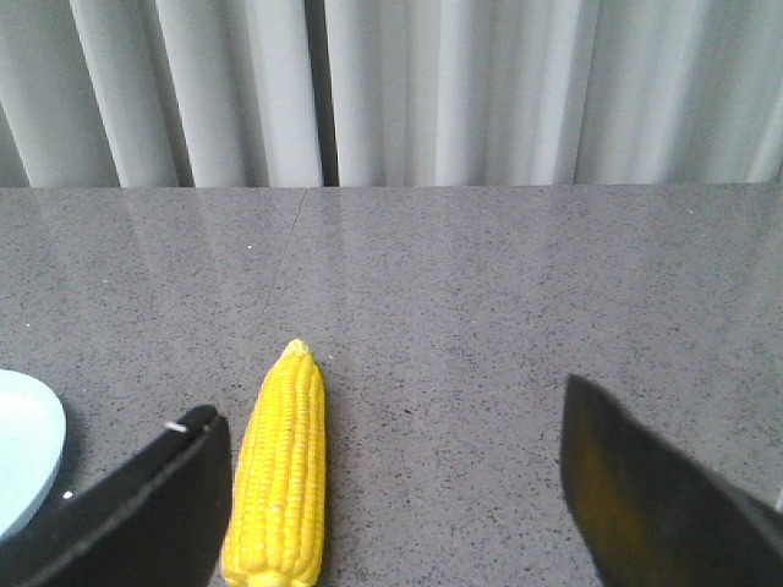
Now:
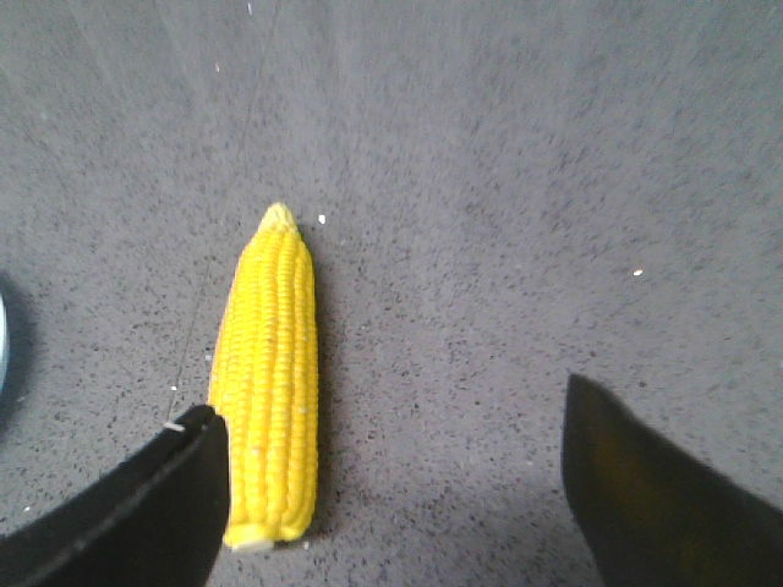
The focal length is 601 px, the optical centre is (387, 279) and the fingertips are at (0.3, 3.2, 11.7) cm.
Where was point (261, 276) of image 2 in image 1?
[283, 386]
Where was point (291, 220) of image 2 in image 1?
[308, 350]
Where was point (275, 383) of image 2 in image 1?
[293, 461]
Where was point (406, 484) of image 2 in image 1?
[399, 564]
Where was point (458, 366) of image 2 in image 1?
[443, 469]
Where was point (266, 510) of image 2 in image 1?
[282, 556]
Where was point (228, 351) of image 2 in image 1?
[254, 440]
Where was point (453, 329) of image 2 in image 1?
[439, 441]
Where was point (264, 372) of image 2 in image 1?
[284, 452]
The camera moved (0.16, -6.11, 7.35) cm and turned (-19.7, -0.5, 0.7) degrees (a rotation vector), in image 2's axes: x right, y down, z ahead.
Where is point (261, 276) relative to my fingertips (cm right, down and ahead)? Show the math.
Match in image 1: (283, 386)
Lens distortion: small
Without the rotation = (283, 386) rotated by (19.7, 0.5, -0.7) degrees = (289, 179)
Shift in y = 179 - 276 = -97 px
Pixels from centre = 179 - 279 = -100 px
Depth = (focal length * move down - pixels from centre * move ahead) / shift = (601 * (-6.11) - (-100) * 7.35) / (-97) = (-3672.11 - (-735)) / (-97) = -2937.11 / (-97) = 30.3 cm
Right of the camera = (x - centre x) * depth / focal length = (261 - 387) * 30.3 / 601 = -6.4 cm
Down from the camera = (y - centre y) * depth / focal length = (276 - 279) * 30.3 / 601 = -0.2 cm
From the fingertips = (right, down, depth) - fingertips = (-6.4, -0.2, 30.3) - (0.3, 3.2, 11.7) = (-6.7, -3.4, 18.6) cm
Between the fingers? no
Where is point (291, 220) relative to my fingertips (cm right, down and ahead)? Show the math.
Match in image 1: (308, 350)
Lens distortion: small
Without the rotation = (308, 350) rotated by (19.7, 0.5, -0.7) degrees = (312, 142)
Shift in y = 142 - 220 = -78 px
Pixels from centre = 142 - 279 = -137 px
Depth = (focal length * move down - pixels from centre * move ahead) / shift = (601 * (-6.11) - (-137) * 7.35) / (-78) = (-3672.11 - (-1006.95)) / (-78) = -2665.16 / (-78) = 34.2 cm
Right of the camera = (x - centre x) * depth / focal length = (291 - 387) * 34.2 / 601 = -5.5 cm
Down from the camera = (y - centre y) * depth / focal length = (220 - 279) * 34.2 / 601 = -3.4 cm
From the fingertips = (right, down, depth) - fingertips = (-5.5, -3.4, 34.2) - (0.3, 3.2, 11.7) = (-5.8, -6.6, 22.5) cm
Between the fingers? no
